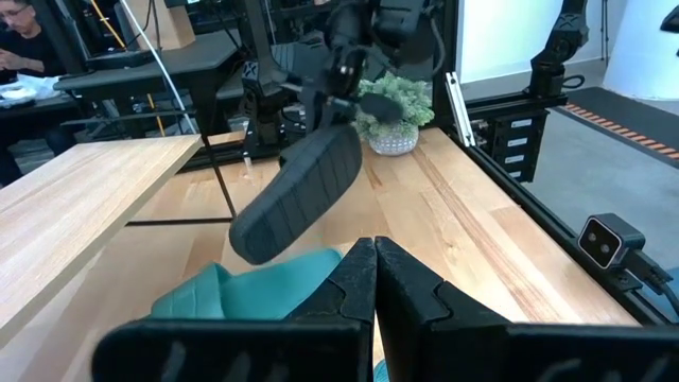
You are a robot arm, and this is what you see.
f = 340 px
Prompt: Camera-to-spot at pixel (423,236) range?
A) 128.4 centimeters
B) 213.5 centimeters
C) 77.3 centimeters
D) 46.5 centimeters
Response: D) 46.5 centimeters

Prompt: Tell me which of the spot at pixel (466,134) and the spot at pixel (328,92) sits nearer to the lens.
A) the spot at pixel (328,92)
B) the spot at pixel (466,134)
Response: A) the spot at pixel (328,92)

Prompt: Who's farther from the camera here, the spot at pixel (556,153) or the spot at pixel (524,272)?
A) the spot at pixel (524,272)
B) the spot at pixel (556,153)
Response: B) the spot at pixel (556,153)

